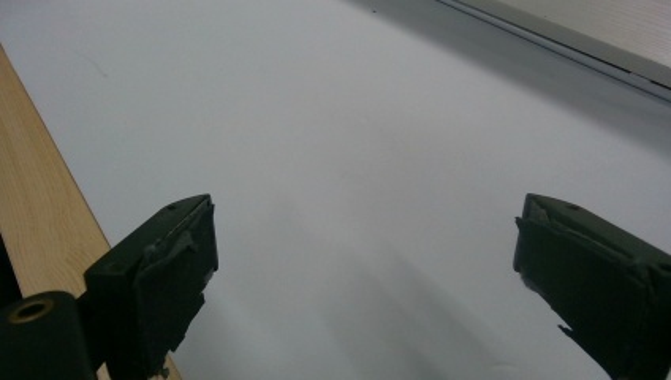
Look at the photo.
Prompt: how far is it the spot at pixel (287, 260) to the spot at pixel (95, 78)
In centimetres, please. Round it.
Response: Estimated: 19 cm.

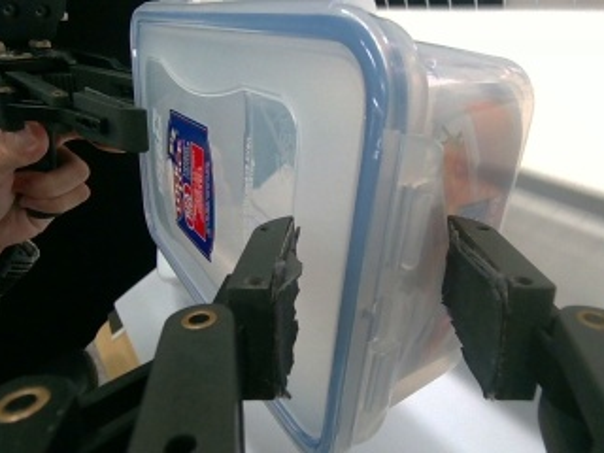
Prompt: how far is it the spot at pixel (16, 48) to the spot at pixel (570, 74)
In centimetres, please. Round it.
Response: Estimated: 49 cm.

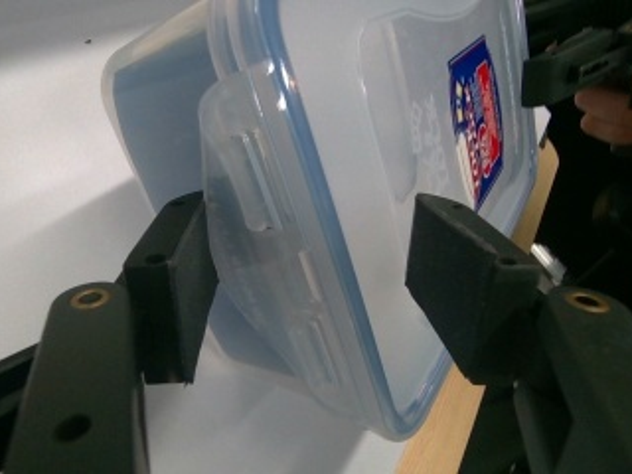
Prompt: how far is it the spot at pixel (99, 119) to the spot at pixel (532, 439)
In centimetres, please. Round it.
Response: Estimated: 17 cm.

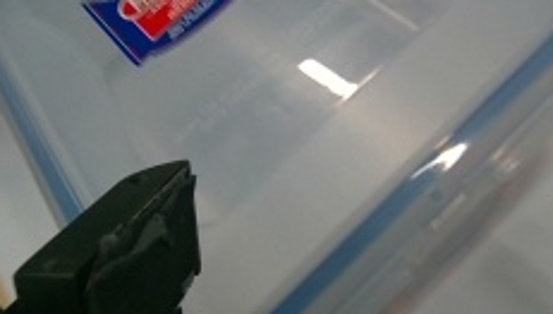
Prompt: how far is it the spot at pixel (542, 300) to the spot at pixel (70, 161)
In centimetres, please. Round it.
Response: Estimated: 13 cm.

